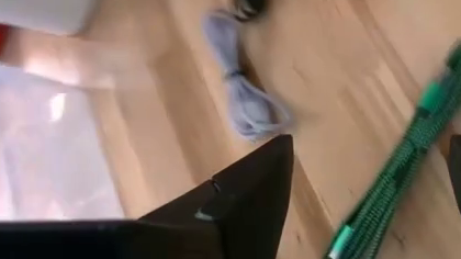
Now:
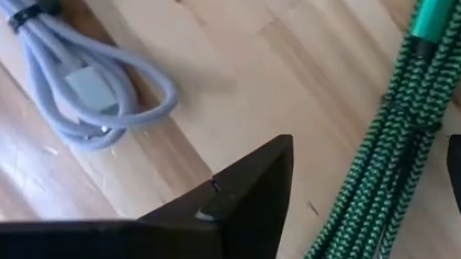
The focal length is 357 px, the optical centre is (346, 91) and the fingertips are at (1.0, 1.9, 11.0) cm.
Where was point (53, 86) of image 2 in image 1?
[238, 107]
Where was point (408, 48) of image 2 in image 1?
[416, 112]
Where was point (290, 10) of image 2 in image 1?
[352, 84]
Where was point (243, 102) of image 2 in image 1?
[323, 127]
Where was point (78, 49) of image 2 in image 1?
[250, 92]
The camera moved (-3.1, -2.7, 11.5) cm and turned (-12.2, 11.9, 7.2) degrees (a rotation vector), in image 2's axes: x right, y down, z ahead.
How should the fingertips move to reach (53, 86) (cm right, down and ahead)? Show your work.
In image 1: (238, 107)
Lens distortion: small
With the camera's turn undone = (238, 107) rotated by (12.2, -11.9, -7.2) degrees = (147, 48)
Shift in x = 147 − 53 = 94 px
Pixels from centre = 147 − 346 = -199 px
Depth = (focal length × move right − pixels from centre × move ahead) ÷ shift = (357 × (-3.1) − (-199) × 11.5) ÷ 94 = (-1106.7 − (-2288.5)) ÷ 94 = 1181.8 ÷ 94 = 12.6 cm
Right of the camera ≈ -10.5 cm
Down from the camera ≈ -0.2 cm
Offset = (right, down, depth) − fingertips = (-10.5, -0.2, 12.6) − (1.0, 1.9, 11.0) = (-11.5, -2.1, 1.6) cm
Is that point where the fingertips would close? no
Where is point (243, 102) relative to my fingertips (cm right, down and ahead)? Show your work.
In image 1: (323, 127)
Lens distortion: small
With the camera's turn undone = (323, 127) rotated by (12.2, -11.9, -7.2) degrees = (246, 58)
Shift in y = 58 − 102 = -44 px
Pixels from centre = 58 − 91 = -33 px
Depth = (focal length × move down − pixels from centre × move ahead) ÷ shift = (357 × (-2.7) − (-33) × 11.5) ÷ (-44) = (-963.9 − (-379.5)) ÷ (-44) = -584.4 ÷ (-44) = 13.3 cm
Right of the camera = (x − centre x) × depth ÷ focal length = (243 − 346) × 13.3 ÷ 357 = -3.8 cm
Down from the camera = (y − centre y) × depth ÷ focal length = (102 − 91) × 13.3 ÷ 357 = 0.4 cm
Offset = (right, down, depth) − fingertips = (-3.8, 0.4, 13.3) − (1.0, 1.9, 11.0) = (-4.8, -1.5, 2.3) cm
Is that point where the fingertips would close? no
